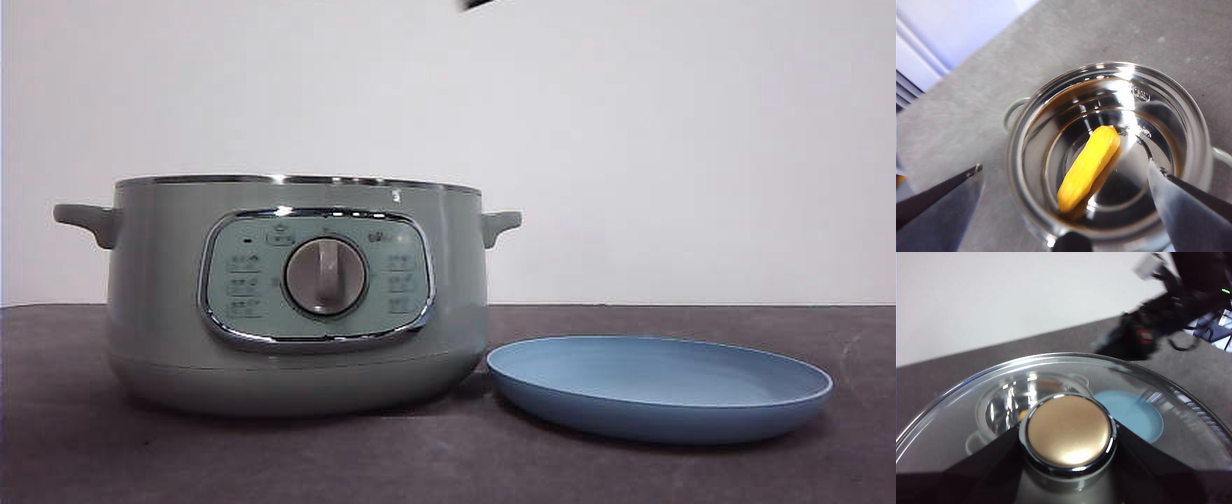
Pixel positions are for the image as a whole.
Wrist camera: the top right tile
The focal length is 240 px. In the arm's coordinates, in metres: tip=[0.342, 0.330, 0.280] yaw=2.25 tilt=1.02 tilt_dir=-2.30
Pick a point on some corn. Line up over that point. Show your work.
Corn: pixel (1088, 167)
Where the gripper would land: (1098, 225)
Error right in the image ≈ -0.013 m
Error up in the image ≈ 0.081 m
Image right, in the arm's axes = (cos(yaw), sin(yaw)) = (cos(2.25), sin(2.25)) = (-0.628, 0.778)
Image up, in the arm's axes = (-sin(yaw), cos(yaw)) = (-0.778, -0.628)
Move = error right · image right + error up · image up = -0.013 · (-0.628, 0.778) + 0.081 · (-0.778, -0.628) = (-0.055, -0.061) m
Goal = tip + move = (0.342, 0.330) + (-0.055, -0.061) = (0.287, 0.269) m
Length of the move = √((-0.055)² + (-0.061)²) = 0.082 m
Lined up already (within 0.02 m)? 0.082 ≥ 0.02, so no
